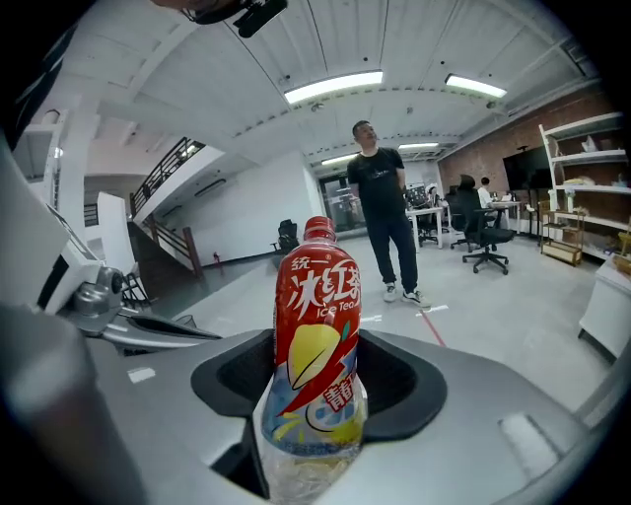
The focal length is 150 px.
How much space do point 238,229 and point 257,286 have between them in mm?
2245

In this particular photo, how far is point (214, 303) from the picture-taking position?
1.73 metres

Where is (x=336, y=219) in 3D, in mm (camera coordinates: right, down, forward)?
(708, -1269, 5190)

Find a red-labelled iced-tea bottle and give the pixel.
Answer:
(315, 336)

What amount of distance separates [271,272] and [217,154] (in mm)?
2654

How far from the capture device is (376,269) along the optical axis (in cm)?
207.1

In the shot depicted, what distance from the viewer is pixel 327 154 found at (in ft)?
11.99

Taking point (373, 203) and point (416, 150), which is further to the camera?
point (416, 150)

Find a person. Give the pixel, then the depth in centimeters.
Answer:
(384, 208), 111.0 centimeters

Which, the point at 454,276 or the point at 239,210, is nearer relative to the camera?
the point at 454,276

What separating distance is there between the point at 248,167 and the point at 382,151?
364.0 centimetres

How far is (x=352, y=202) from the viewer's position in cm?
495.6

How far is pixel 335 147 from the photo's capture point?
11.349 feet

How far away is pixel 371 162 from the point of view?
105.2cm

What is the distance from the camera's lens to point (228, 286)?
6.603ft

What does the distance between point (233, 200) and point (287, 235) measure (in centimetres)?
203.0

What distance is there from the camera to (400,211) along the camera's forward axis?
1.09m

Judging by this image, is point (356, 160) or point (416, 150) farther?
point (416, 150)

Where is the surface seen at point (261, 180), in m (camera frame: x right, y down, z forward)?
(-1.407, -1.899, 3.461)
